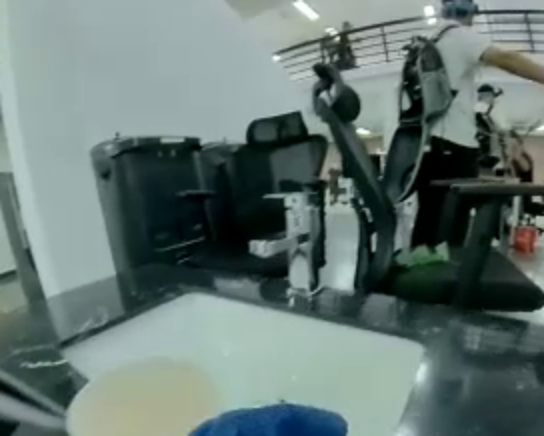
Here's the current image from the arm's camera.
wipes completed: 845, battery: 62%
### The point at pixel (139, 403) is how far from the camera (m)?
0.120 metres or so.

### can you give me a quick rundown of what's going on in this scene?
it's a bright indoor space seen from just above a shiny dark counter with a white basin set into it, with something blue and a pale round item at the bottom of the view. behind the counter there are black office chairs and dark bins against a white wall. a few people are around further back, and there's a railed balcony up above.

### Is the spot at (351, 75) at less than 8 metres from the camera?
yes

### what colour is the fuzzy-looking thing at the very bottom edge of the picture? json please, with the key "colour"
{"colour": "blue"}

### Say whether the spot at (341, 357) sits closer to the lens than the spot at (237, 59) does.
yes

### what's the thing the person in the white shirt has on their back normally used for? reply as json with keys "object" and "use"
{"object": "backpack", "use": "carrying belongings on your back"}

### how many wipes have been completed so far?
845 wipes have been completed so far.

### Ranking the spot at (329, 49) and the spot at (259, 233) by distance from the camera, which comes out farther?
That's the spot at (329, 49).

